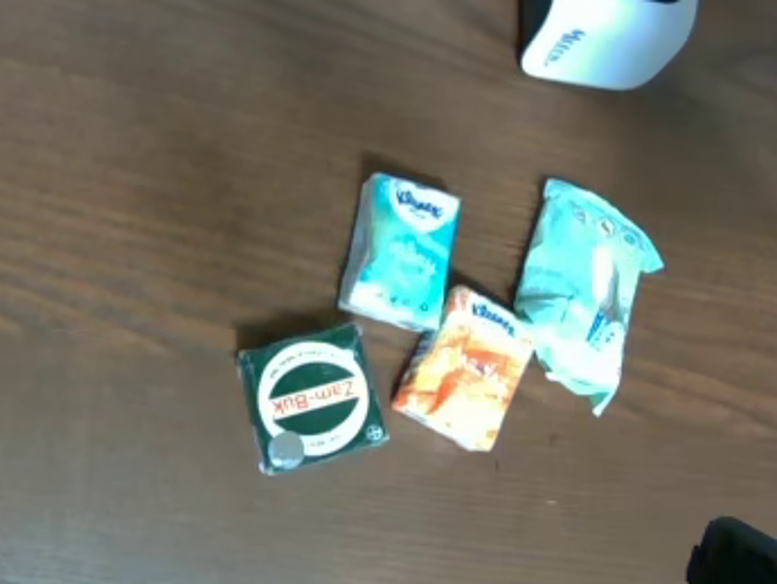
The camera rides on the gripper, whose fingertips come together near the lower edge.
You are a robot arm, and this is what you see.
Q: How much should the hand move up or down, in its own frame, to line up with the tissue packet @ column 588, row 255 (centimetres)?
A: 8.0 cm down
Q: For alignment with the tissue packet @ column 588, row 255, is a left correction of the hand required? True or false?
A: false
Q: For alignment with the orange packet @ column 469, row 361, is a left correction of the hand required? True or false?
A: false
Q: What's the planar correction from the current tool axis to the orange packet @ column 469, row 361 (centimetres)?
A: 7.0 cm right, 12.0 cm down
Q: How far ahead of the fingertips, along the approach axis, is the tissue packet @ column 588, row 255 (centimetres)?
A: 30.1 cm
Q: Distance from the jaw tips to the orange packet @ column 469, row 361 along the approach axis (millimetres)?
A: 254 mm
